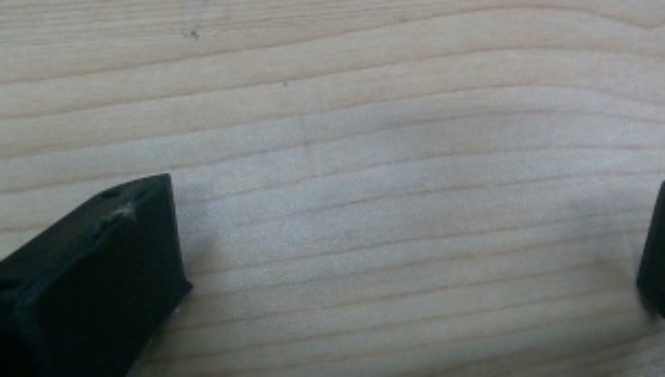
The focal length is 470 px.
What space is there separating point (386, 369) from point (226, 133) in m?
0.06

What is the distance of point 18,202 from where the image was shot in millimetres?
111

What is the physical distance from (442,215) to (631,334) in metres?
0.04

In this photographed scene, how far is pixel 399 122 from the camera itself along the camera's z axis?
0.11 metres

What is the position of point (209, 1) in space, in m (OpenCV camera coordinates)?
(-0.034, -0.052, 0.131)

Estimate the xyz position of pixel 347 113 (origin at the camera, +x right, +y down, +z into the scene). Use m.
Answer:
(0.004, -0.018, 0.114)

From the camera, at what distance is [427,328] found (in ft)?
0.31

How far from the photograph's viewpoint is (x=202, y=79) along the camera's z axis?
121 mm

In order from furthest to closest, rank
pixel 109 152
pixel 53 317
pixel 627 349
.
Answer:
pixel 109 152, pixel 627 349, pixel 53 317

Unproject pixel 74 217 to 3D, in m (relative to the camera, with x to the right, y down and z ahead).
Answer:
(-0.038, 0.004, 0.073)

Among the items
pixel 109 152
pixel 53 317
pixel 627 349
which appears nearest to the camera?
pixel 53 317

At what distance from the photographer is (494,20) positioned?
0.399 ft

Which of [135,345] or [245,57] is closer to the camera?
[135,345]

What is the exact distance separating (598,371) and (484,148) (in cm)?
5.2

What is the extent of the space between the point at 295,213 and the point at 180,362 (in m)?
0.04

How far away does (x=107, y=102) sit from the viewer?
12.0 cm

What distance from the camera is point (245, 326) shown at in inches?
3.81

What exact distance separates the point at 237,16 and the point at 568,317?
10.9 centimetres

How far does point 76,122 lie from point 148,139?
0.02m

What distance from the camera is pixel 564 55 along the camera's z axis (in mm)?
116

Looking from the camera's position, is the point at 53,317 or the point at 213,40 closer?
the point at 53,317

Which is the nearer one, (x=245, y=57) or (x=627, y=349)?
(x=627, y=349)

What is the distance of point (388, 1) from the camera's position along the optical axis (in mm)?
126
